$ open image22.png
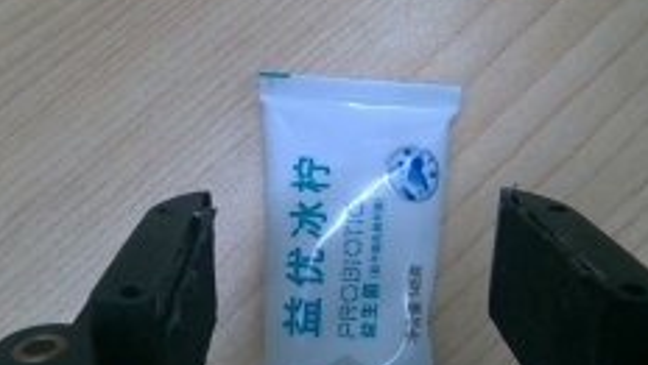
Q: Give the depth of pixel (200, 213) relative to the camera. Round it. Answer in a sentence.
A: It's 9 cm away.
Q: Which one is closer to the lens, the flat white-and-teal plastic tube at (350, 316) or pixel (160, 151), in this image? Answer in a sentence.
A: The flat white-and-teal plastic tube at (350, 316) sits closer.
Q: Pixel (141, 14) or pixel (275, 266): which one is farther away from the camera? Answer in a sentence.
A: Pixel (141, 14) is further.
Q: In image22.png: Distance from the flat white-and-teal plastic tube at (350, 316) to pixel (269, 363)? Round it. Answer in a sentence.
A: That's roughly 2 cm.
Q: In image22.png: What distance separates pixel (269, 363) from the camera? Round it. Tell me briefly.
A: 13 cm from the camera.
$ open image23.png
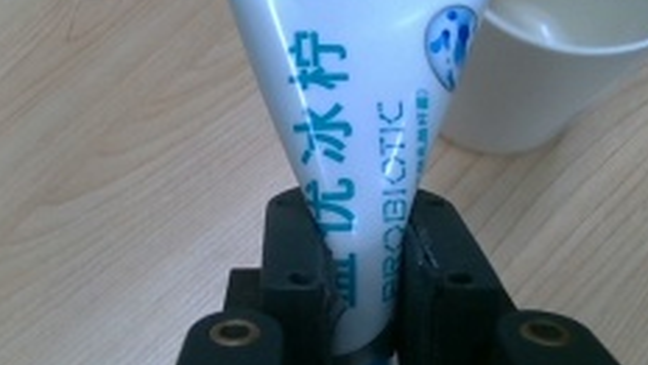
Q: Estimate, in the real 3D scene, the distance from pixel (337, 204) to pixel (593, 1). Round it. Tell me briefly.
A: Roughly 18 cm in a straight line.
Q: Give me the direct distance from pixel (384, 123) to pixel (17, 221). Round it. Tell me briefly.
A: About 20 cm.
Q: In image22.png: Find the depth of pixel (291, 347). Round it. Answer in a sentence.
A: I'd say 12 cm.
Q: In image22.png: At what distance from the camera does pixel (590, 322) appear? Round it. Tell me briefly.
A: Maybe 7 cm.
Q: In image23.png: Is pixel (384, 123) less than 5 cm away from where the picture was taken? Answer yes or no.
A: no
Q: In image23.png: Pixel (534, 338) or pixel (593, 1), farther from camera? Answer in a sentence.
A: It would be pixel (593, 1).
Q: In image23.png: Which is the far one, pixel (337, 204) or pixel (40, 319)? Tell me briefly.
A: Pixel (40, 319), by depth.
